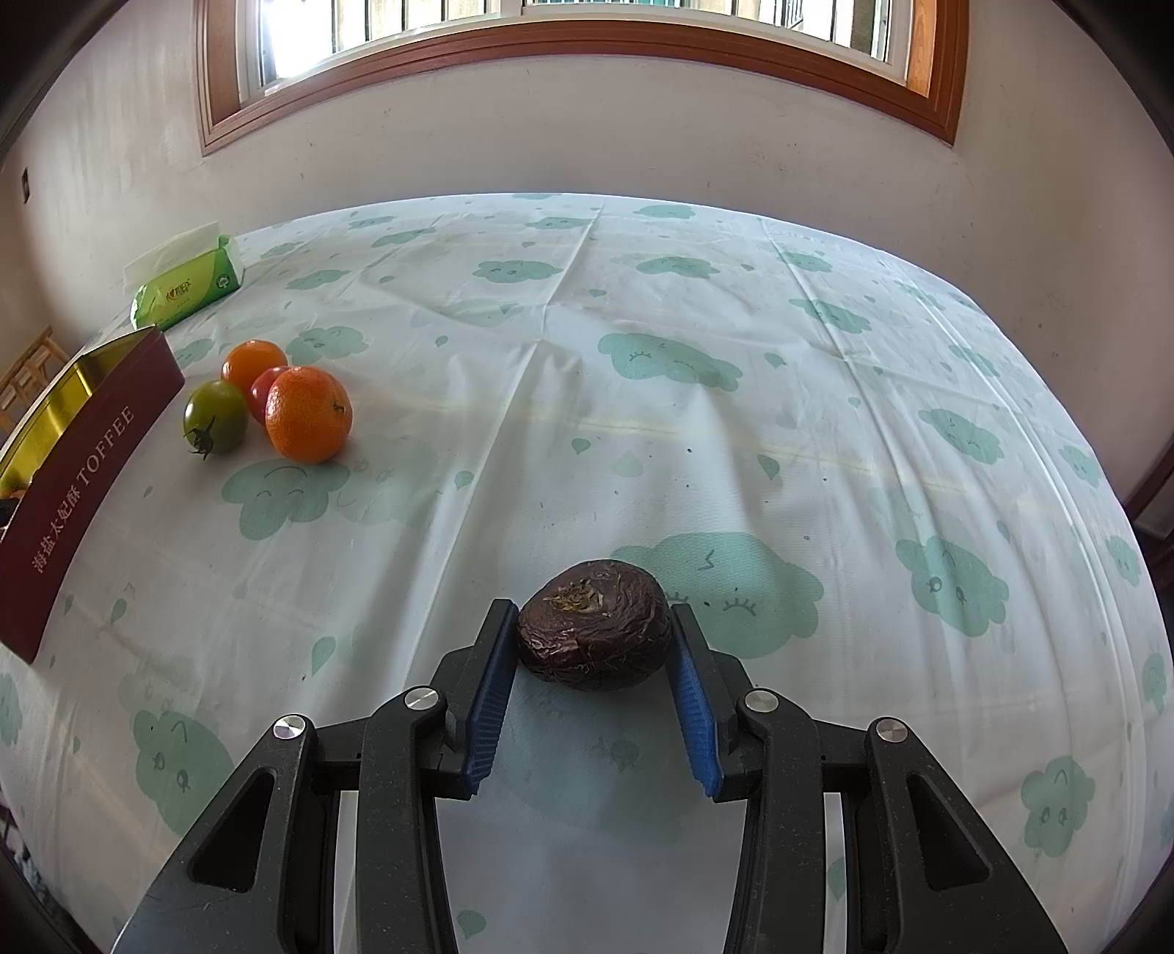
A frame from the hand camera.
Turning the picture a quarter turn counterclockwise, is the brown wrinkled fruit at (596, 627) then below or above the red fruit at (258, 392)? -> above
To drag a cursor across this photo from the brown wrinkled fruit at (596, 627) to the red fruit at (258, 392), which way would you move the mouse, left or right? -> left
